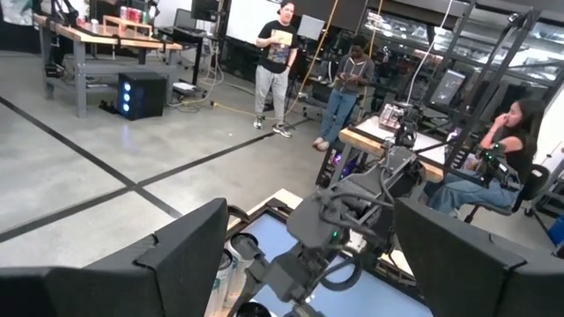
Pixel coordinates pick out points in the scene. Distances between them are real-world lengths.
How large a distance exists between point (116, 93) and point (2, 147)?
4.308 feet

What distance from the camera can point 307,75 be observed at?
4.127 m

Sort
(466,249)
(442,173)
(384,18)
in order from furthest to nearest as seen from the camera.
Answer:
(384,18) → (442,173) → (466,249)

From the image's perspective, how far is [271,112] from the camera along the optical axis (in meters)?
4.141

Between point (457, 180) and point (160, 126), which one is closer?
point (457, 180)

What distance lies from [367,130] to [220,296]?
176.8 centimetres

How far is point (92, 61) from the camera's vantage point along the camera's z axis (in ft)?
9.160

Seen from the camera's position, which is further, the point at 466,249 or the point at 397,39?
the point at 397,39

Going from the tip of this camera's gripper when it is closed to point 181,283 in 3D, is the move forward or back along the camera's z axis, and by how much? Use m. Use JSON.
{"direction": "back", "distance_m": 0.040}

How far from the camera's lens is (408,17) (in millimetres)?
3889

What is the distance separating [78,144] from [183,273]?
9.842 ft

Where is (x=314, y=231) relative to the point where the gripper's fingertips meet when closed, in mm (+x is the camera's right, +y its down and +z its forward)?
(26, 69, 247)

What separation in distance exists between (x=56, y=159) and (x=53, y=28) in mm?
1224

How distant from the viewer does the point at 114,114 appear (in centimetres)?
317.0

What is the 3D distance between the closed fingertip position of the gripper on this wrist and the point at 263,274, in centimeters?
33.0

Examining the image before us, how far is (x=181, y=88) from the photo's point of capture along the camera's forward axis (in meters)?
3.758

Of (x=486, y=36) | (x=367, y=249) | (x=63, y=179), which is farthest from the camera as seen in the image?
(x=486, y=36)

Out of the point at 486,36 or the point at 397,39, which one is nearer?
the point at 486,36

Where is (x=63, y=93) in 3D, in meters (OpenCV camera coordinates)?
(-2.616, -0.796, 3.339)

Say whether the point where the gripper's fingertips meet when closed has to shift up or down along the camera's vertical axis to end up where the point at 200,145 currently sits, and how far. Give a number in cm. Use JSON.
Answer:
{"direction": "up", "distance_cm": 17.9}

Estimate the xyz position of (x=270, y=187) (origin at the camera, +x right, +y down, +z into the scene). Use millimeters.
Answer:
(-127, 238, 2603)

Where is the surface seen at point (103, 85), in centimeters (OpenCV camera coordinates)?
(-194.3, -80.5, 302.8)

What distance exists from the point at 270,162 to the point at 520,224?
2983 mm

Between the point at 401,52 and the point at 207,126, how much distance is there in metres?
2.891

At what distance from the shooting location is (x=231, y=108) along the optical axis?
4.208 m

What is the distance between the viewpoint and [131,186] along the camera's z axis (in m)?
2.162

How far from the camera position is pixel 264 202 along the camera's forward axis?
39.37 inches
